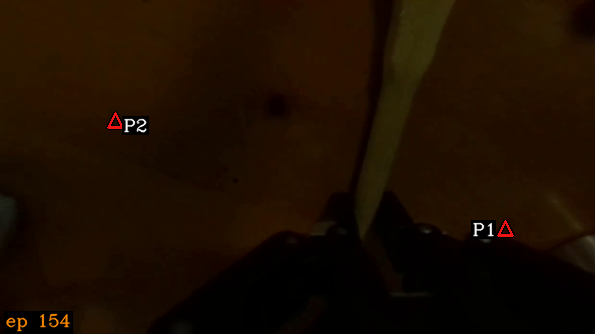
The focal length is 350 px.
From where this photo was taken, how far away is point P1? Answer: 18.4 centimetres
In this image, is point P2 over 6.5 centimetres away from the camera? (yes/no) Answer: yes
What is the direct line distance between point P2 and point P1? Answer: 19.4 centimetres
